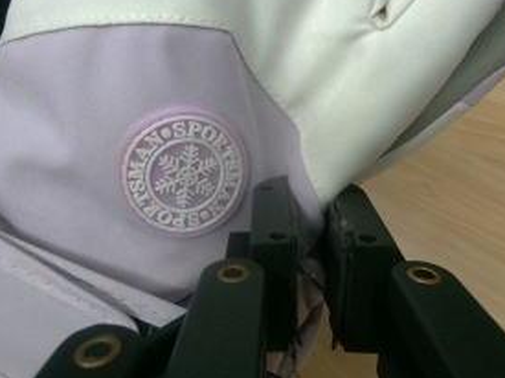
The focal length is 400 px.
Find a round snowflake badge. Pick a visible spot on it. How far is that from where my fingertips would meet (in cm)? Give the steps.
Where the fingertips would meet: at (297, 217), depth ≈ 11.2 cm
Round snowflake badge: at (186, 173), depth ≈ 9.0 cm
Ahead = object depth - fingertip depth = 9.0 - 11.2 = -2.2 cm
Right of the fingertips ≈ -2.7 cm
Down from the fingertips ≈ -1.1 cm
Straight-line distance = sqrt(ahead^2 + right^2 + down^2) = sqrt((-2.2)^2 + (-2.7)^2 + (-1.1)^2) = 3.7 cm
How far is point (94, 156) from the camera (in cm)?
8.8
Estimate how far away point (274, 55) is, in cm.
9.1
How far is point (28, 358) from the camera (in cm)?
8.1
